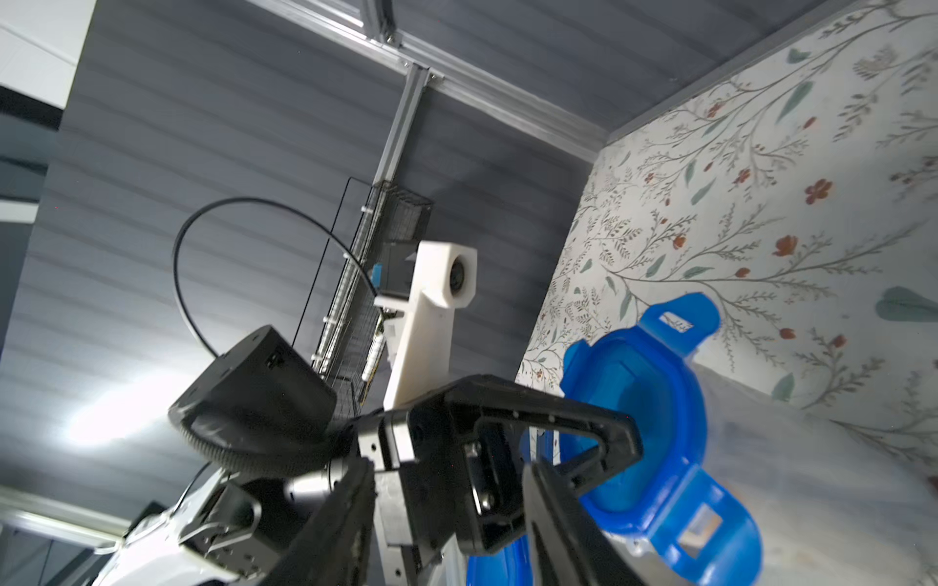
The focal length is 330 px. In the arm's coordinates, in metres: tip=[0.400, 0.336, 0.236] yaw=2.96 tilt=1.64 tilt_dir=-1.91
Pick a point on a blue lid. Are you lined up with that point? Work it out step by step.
Blue lid: pixel (630, 373)
Going straight down, the gripper lands: below the picture
Gap right in the picture: about 0.028 m
Gap up in the picture: about 0.065 m
Picture right, in the arm's axes = (cos(yaw), sin(yaw)) = (cos(2.96), sin(2.96)) = (-0.984, 0.181)
Picture up, in the arm's axes = (-sin(yaw), cos(yaw)) = (-0.181, -0.984)
Move = gap right * picture right + gap up * picture up = 0.028 * (-0.984, 0.181) + 0.065 * (-0.181, -0.984) = (-0.039, -0.059) m
New position = tip + move = (0.400, 0.336) + (-0.039, -0.059) = (0.361, 0.277) m
Distance to move = sqrt((-0.039)^2 + (-0.059)^2) = 0.071 m
Lined up (within 0.02 m)? 0.071 >= 0.02, so no
